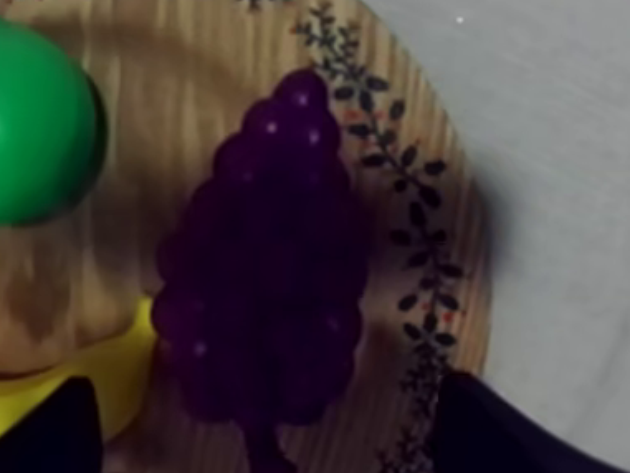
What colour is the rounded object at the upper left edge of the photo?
Bright green
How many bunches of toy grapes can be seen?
There is one bunch of toy grapes.
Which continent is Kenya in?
Kenya is in Africa.
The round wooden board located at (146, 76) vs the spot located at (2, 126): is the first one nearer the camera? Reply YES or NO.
NO
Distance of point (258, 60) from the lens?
around 232 mm
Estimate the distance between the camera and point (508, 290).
around 243 mm
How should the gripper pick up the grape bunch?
Gently, across its narrower width
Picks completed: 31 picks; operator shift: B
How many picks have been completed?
31 picks
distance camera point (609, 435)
around 250 mm
